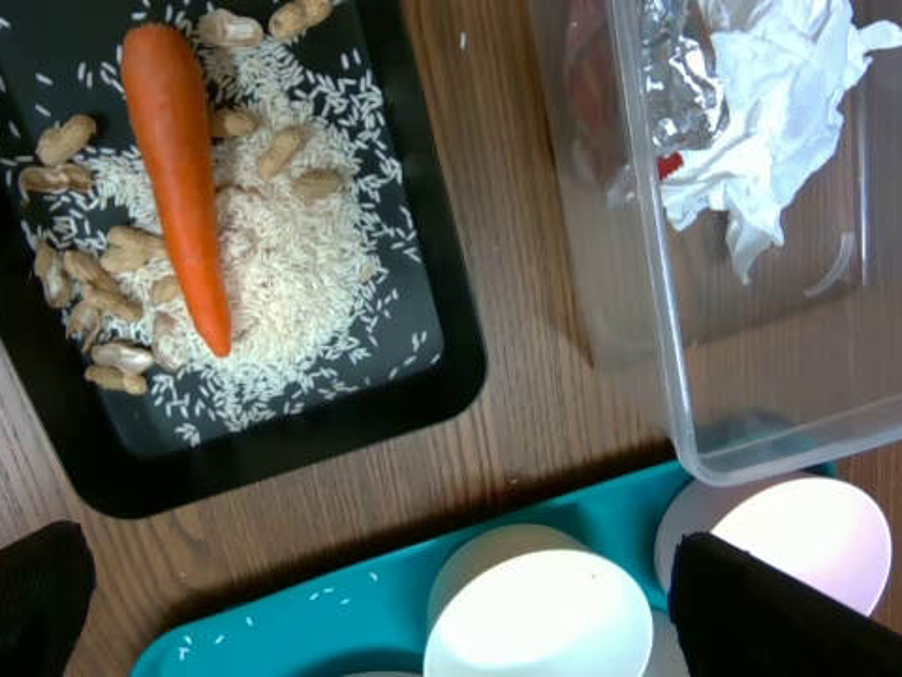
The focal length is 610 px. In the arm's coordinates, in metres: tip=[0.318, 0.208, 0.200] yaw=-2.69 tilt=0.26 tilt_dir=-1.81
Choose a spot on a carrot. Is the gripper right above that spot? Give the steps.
Carrot: at (162, 72)
Going straight down, the gripper lands at: (312, 305)
Gap right in the image ≈ -0.055 m
Gap up in the image ≈ 0.095 m
Image right, in the arm's axes = (cos(yaw), sin(yaw)) = (cos(-2.69), sin(-2.69)) = (-0.900, -0.436)
Image up, in the arm's axes = (-sin(yaw), cos(yaw)) = (0.436, -0.900)
Move = gap right × image right + gap up × image up = -0.055 × (-0.900, -0.436) + 0.095 × (0.436, -0.900) = (0.091, -0.062) m
New position = tip + move = (0.318, 0.208) + (0.091, -0.062) = (0.409, 0.146) m
Length of the move = √(0.091² + (-0.062)²) = 0.110 m
Lined up (within 0.02 m)? 0.110 ≥ 0.02, so no
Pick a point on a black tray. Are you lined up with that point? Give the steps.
Black tray: at (138, 476)
Going straight down, the gripper lands at: (312, 305)
Gap right in the image ≈ -0.084 m
Gap up in the image ≈ -0.080 m
Image right, in the arm's axes = (cos(yaw), sin(yaw)) = (cos(-2.69), sin(-2.69)) = (-0.900, -0.436)
Image up, in the arm's axes = (-sin(yaw), cos(yaw)) = (0.436, -0.900)
Move = gap right × image right + gap up × image up = -0.084 × (-0.900, -0.436) + (-0.080) × (0.436, -0.900) = (0.041, 0.109) m
New position = tip + move = (0.318, 0.208) + (0.041, 0.109) = (0.359, 0.317) m
Length of the move = √(0.041² + 0.109²) = 0.116 m
Lined up (within 0.02 m)? 0.116 ≥ 0.02, so no
